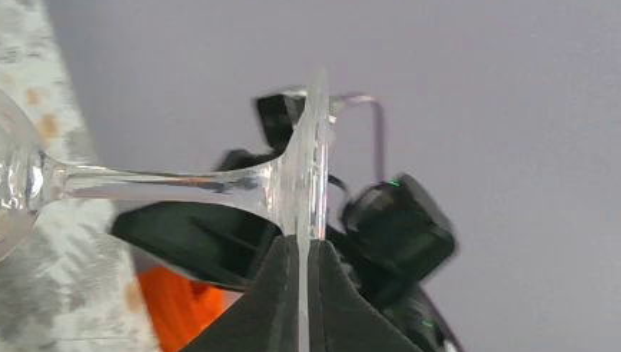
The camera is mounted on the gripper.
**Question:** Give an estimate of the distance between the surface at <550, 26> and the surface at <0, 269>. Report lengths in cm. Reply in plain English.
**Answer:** Around 68.6 cm, point to point.

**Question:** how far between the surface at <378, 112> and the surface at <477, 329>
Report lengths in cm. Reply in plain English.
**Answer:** Looks like 33.5 cm.

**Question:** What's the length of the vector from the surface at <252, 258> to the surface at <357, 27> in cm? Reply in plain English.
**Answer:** Best guess: 48.2 cm.

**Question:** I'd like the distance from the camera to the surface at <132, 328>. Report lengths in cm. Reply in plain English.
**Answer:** It's about 78.2 cm away.

